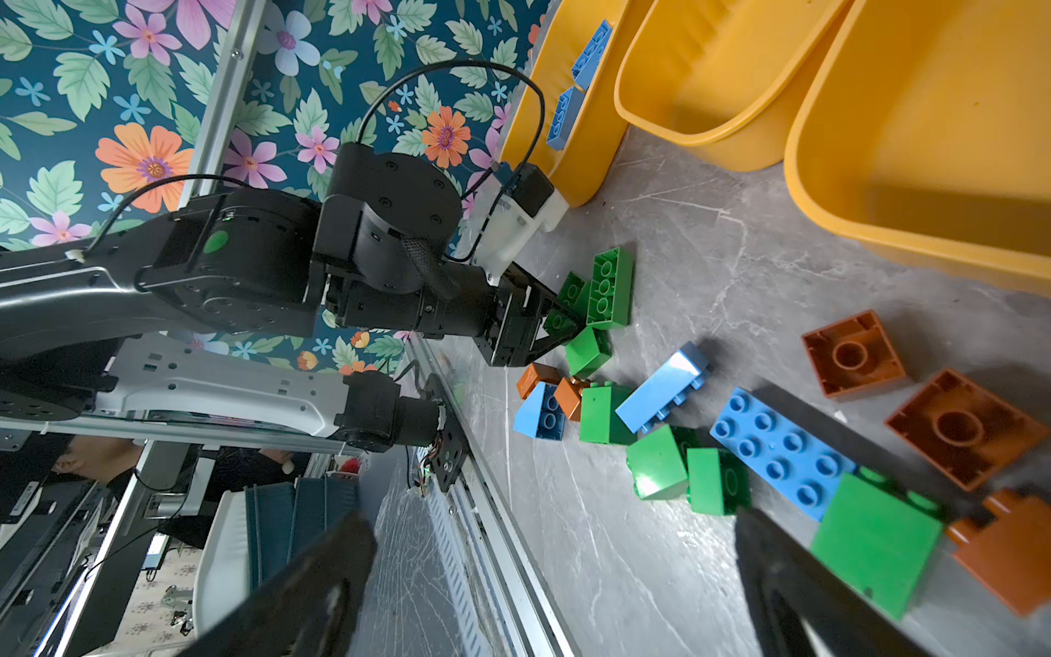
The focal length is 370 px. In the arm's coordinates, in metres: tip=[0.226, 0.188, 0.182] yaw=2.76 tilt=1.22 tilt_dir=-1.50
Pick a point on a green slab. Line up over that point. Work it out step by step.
Green slab: pixel (717, 494)
Where the gripper would land: (802, 534)
Error right in the picture ≈ -0.025 m
Error up in the picture ≈ 0.018 m
Picture right, in the arm's axes = (cos(yaw), sin(yaw)) = (cos(2.76), sin(2.76)) = (-0.928, 0.372)
Picture up, in the arm's axes = (-sin(yaw), cos(yaw)) = (-0.372, -0.928)
Move = error right × picture right + error up × picture up = -0.025 × (-0.928, 0.372) + 0.018 × (-0.372, -0.928) = (0.017, -0.026) m
Goal = tip + move = (0.226, 0.188) + (0.017, -0.026) = (0.243, 0.162) m
Length of the move = √(0.017² + (-0.026)²) = 0.031 m
Lined up before the move (within 0.02 m)? 0.031 ≥ 0.02, so no
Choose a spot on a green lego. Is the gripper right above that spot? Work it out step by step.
Green lego: pixel (881, 528)
Where the gripper would land: (802, 534)
Error right in the picture ≈ 0.040 m
Error up in the picture ≈ 0.001 m
Picture right, in the arm's axes = (cos(yaw), sin(yaw)) = (cos(2.76), sin(2.76)) = (-0.928, 0.372)
Picture up, in the arm's axes = (-sin(yaw), cos(yaw)) = (-0.372, -0.928)
Move = error right × picture right + error up × picture up = 0.040 × (-0.928, 0.372) + 0.001 × (-0.372, -0.928) = (-0.037, 0.014) m
Goal = tip + move = (0.226, 0.188) + (-0.037, 0.014) = (0.189, 0.202) m
Length of the move = √((-0.037)² + 0.014²) = 0.040 m
Lined up (within 0.02 m)? 0.040 ≥ 0.02, so no
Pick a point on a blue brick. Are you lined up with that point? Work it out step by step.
Blue brick: pixel (801, 466)
Where the gripper would land: (802, 534)
Error right in the picture ≈ 0.015 m
Error up in the picture ≈ 0.027 m
Picture right, in the arm's axes = (cos(yaw), sin(yaw)) = (cos(2.76), sin(2.76)) = (-0.928, 0.372)
Picture up, in the arm's axes = (-sin(yaw), cos(yaw)) = (-0.372, -0.928)
Move = error right × picture right + error up × picture up = 0.015 × (-0.928, 0.372) + 0.027 × (-0.372, -0.928) = (-0.024, -0.019) m
Goal = tip + move = (0.226, 0.188) + (-0.024, -0.019) = (0.202, 0.169) m
Length of the move = √((-0.024)² + (-0.019)²) = 0.031 m
Lined up (within 0.02 m)? 0.031 ≥ 0.02, so no
